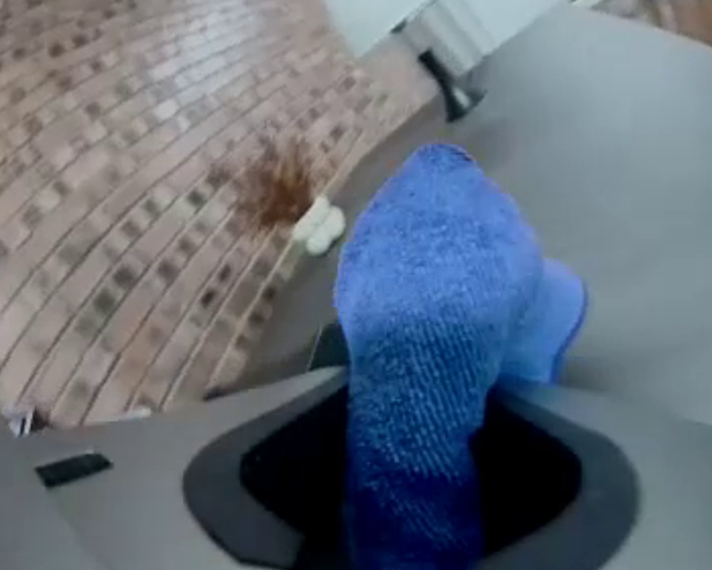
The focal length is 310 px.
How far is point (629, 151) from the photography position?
161 mm

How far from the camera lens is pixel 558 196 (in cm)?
20.7

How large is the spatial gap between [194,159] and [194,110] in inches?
7.10

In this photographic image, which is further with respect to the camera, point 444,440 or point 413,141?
point 413,141

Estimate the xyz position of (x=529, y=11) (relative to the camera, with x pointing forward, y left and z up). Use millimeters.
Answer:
(1957, -1668, 2662)

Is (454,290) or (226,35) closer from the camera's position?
(454,290)

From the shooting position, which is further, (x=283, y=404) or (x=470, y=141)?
(x=470, y=141)

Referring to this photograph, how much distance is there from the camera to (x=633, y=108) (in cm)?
17.0

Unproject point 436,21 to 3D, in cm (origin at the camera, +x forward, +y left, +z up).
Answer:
(241.0, -77.6, 275.4)

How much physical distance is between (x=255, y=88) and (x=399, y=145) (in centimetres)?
64.9

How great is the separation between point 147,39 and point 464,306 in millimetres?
1237

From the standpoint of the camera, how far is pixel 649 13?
1052mm

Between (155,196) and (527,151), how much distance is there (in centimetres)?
82.3

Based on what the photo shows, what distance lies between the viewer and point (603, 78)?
219 mm

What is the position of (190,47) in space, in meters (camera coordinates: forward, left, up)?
(0.817, 0.611, 0.774)

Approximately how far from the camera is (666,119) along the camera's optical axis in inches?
5.46

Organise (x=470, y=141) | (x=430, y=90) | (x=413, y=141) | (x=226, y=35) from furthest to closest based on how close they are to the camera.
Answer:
(x=430, y=90) > (x=226, y=35) > (x=413, y=141) > (x=470, y=141)

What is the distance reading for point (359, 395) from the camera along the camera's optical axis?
0.09 m

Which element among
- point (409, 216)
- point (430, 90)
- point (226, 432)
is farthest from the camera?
point (430, 90)

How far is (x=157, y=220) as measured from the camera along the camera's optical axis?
2.294 feet

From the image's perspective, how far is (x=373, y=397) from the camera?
9.1 cm

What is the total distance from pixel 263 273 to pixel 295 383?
78.3 cm

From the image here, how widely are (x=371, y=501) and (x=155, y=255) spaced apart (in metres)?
0.77
